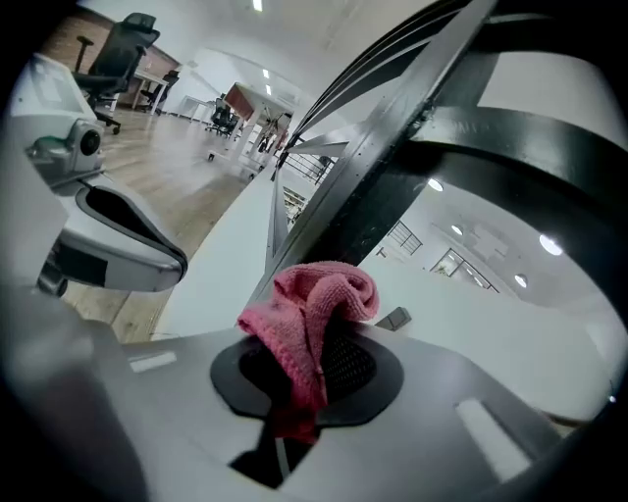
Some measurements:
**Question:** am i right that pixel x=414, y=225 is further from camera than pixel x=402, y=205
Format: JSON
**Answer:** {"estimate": true}

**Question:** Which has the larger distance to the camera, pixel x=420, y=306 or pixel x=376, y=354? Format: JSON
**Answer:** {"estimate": "pixel x=420, y=306"}

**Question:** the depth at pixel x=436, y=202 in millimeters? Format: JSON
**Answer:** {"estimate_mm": 4633}

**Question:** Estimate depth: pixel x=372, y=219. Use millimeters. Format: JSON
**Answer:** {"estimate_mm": 84}

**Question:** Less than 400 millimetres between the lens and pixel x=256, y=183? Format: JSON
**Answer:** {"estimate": false}

